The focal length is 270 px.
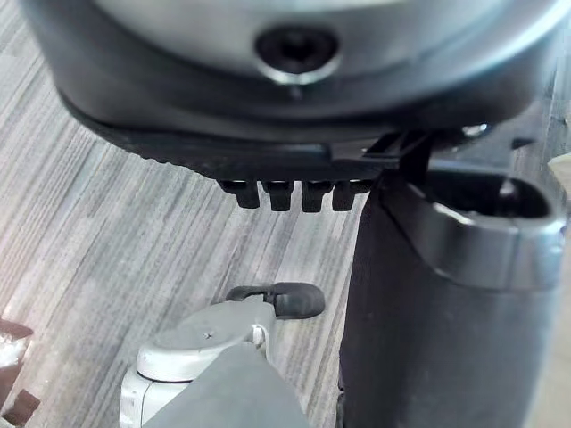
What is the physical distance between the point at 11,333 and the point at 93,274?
6.77 inches

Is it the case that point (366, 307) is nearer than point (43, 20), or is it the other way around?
point (43, 20)

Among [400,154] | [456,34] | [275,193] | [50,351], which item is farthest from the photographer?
[50,351]

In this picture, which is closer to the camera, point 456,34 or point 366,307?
point 456,34

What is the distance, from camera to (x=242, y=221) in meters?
0.58

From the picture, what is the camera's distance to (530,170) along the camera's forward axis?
620mm

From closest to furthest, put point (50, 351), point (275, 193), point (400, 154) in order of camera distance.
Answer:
point (400, 154)
point (275, 193)
point (50, 351)

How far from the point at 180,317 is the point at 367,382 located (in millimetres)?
578

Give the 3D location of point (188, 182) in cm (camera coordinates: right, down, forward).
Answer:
(-23.5, -10.1, 57.8)

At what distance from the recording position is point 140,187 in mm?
572

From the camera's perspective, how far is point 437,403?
0.05 metres

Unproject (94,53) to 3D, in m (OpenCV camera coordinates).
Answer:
(-0.035, -0.030, 0.045)

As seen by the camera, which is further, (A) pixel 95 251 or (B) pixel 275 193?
(A) pixel 95 251

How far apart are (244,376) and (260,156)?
180 mm

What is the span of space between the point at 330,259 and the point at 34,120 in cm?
71.4

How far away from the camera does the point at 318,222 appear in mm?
589

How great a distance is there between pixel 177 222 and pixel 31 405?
1.446 feet

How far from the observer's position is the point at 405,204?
5.5cm

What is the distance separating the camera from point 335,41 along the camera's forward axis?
0.142 feet

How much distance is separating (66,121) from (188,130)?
2.419 ft

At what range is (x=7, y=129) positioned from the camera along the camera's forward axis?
0.56 m

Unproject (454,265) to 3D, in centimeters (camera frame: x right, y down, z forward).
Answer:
(2.9, 0.7, 4.8)

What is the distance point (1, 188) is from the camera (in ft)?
1.80
